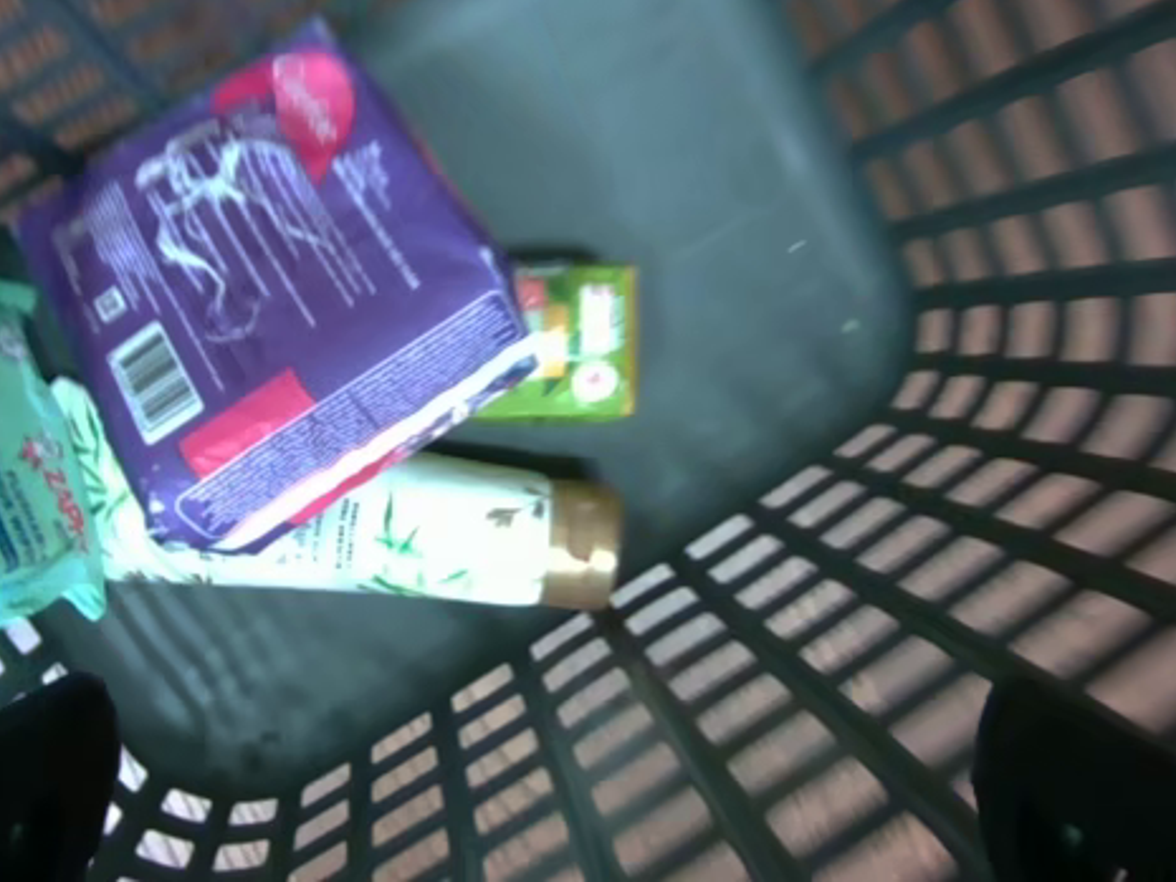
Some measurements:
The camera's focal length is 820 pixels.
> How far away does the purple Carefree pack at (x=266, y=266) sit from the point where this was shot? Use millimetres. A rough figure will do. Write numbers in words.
Two hundred twenty-nine millimetres
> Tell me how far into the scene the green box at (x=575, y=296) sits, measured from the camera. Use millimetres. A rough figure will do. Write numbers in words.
Two hundred eighty-seven millimetres
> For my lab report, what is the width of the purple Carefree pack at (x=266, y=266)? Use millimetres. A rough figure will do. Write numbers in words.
One hundred sixteen millimetres
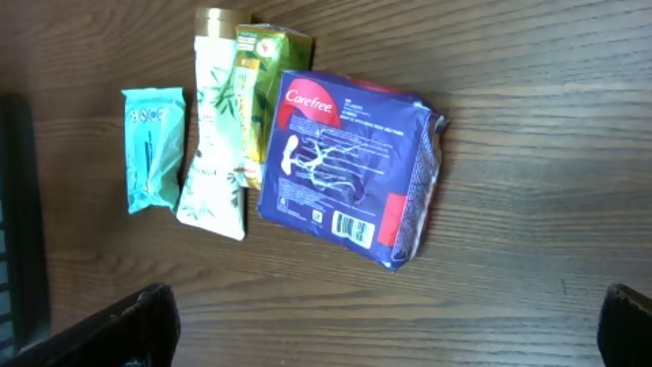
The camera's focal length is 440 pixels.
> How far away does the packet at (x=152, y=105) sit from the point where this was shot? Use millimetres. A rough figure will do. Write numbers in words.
Four hundred forty-three millimetres
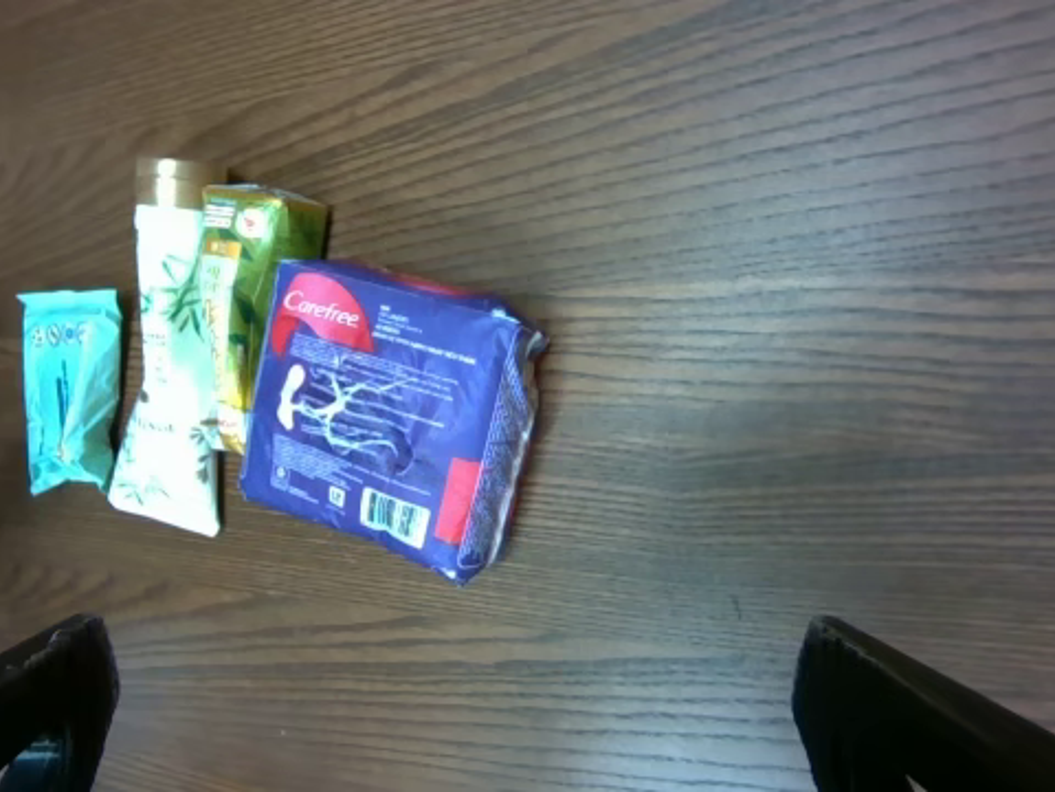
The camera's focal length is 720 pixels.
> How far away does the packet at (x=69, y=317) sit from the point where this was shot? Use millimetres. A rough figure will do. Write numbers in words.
Four hundred forty-one millimetres
